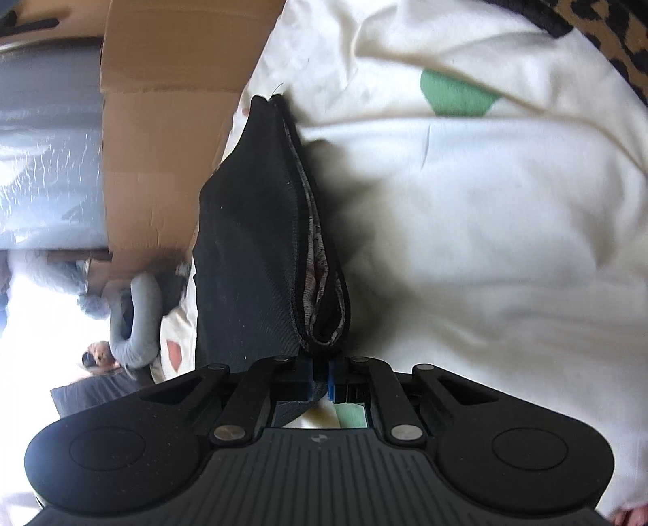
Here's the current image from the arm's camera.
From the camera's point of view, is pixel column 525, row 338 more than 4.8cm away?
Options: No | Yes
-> Yes
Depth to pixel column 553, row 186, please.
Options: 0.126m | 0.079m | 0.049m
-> 0.079m
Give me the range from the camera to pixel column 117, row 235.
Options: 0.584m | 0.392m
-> 0.584m
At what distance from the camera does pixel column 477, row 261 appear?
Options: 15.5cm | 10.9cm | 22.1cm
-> 10.9cm
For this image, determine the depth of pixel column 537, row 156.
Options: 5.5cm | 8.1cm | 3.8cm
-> 8.1cm
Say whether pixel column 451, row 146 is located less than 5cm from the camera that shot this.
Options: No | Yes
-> No
